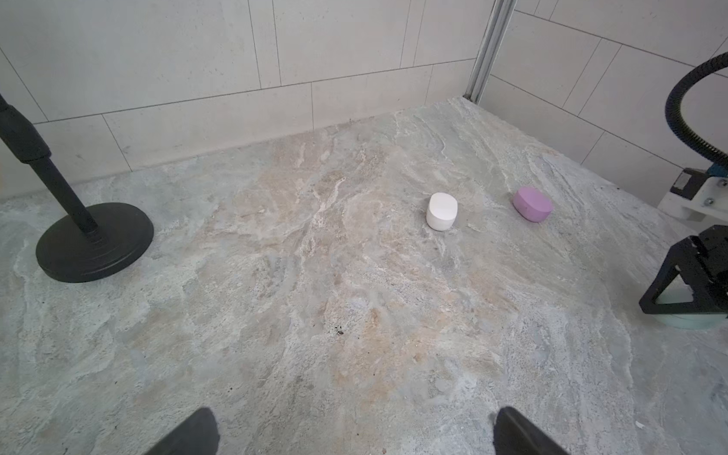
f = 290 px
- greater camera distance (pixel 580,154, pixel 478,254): pixel 580,154
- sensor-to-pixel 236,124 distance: 538 millimetres
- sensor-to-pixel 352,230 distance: 410 millimetres
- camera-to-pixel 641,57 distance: 552 millimetres
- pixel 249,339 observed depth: 285 millimetres
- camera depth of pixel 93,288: 306 millimetres
